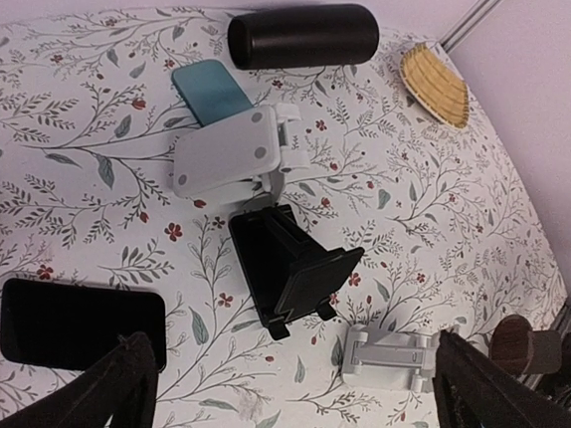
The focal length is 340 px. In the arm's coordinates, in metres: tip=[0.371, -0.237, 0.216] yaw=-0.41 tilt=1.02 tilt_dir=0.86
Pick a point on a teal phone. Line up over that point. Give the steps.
Teal phone: at (205, 85)
Going straight down, the gripper lands at: (191, 351)
Error right in the picture: about -0.022 m (as if seen from straight overhead; perspective puts the point's pixel right of the landing spot)
Error up in the picture: about 0.287 m
Picture right, in the arm's axes = (cos(yaw), sin(yaw)) = (cos(-0.41), sin(-0.41)) = (0.917, -0.399)
Picture up, in the arm's axes = (-sin(yaw), cos(yaw)) = (0.399, 0.917)
Move = error right * picture right + error up * picture up = -0.022 * (0.917, -0.399) + 0.287 * (0.399, 0.917) = (0.094, 0.272) m
Goal = tip + move = (0.371, -0.237) + (0.094, 0.272) = (0.465, 0.035) m
Distance to move = sqrt(0.094^2 + 0.272^2) = 0.288 m
Already lined up (within 0.02 m)? 0.288 >= 0.02, so no
